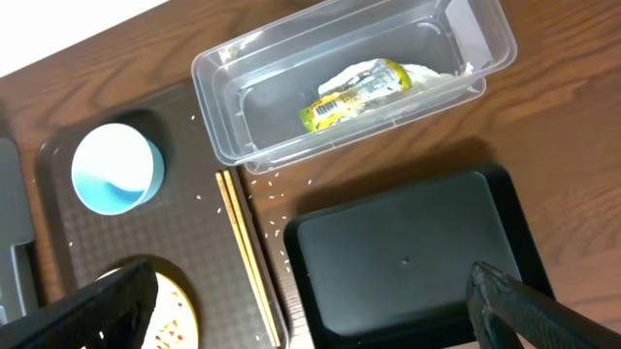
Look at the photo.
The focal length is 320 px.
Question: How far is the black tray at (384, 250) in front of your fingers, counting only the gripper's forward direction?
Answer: Approximately 24.9 centimeters.

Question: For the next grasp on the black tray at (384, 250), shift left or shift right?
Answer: Confirmed: right.

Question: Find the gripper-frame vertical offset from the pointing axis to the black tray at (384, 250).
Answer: The gripper should go 18.2 centimeters down.

